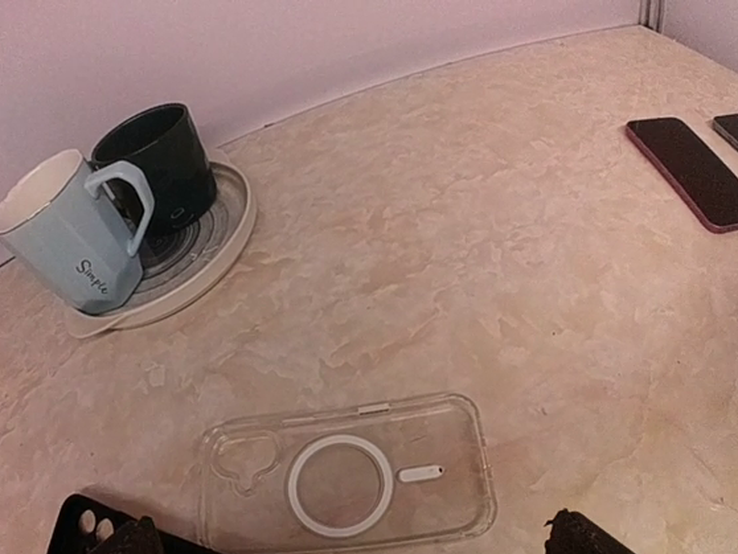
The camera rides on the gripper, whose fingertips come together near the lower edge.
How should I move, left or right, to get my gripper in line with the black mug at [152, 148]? left
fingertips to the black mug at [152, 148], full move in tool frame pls left 14.4 cm, up 6.3 cm, forward 27.4 cm
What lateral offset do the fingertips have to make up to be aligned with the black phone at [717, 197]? right 29.6 cm
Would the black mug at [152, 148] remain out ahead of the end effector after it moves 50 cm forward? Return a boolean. false
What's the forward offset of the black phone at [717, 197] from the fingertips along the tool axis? about 23.2 cm
